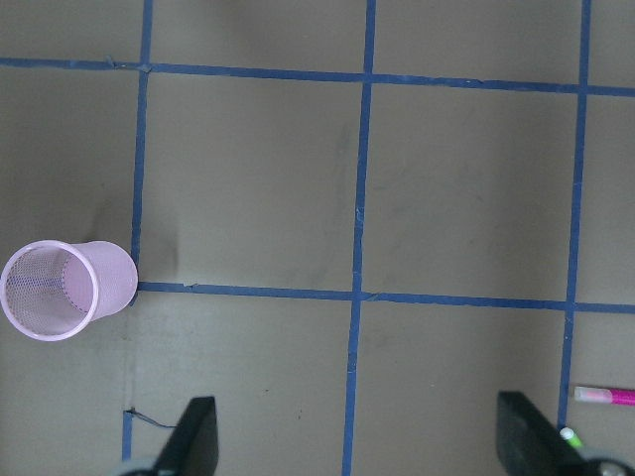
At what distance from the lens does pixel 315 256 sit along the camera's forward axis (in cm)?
51.1

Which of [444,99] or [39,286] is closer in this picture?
[39,286]

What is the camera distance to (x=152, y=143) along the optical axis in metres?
0.51

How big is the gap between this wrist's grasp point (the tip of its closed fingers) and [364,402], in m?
0.38

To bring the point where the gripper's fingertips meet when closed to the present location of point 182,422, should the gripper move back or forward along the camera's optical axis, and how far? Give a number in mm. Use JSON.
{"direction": "back", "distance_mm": 34}

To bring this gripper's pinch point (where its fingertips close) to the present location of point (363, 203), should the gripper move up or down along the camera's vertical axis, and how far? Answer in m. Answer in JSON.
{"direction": "up", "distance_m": 0.096}

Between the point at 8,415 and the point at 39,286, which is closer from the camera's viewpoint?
the point at 39,286

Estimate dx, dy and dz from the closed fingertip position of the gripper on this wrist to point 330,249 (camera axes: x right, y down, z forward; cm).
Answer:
(0.1, -4.5, 35.1)

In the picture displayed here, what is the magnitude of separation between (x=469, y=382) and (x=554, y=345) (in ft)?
0.34

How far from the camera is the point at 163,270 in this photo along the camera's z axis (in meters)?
0.51

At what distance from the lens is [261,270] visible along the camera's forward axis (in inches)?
20.11

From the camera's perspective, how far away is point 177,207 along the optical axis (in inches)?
20.00

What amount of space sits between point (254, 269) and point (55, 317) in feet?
0.66

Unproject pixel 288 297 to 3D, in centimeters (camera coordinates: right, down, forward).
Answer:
(-3.5, 6.5, 51.2)

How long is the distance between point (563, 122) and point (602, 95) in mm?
53

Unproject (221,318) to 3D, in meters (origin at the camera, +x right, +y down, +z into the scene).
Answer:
(-0.108, 0.090, 0.512)

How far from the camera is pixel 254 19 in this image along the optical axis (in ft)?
1.65

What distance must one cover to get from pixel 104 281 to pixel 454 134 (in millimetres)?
389

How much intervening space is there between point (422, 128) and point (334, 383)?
0.980 feet

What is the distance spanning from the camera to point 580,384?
20.36 inches

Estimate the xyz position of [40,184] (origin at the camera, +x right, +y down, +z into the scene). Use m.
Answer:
(-0.307, -0.059, 0.506)

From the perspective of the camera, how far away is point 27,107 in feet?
1.65

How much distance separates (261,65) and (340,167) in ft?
0.46

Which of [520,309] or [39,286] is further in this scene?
[520,309]

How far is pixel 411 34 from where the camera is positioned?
504mm
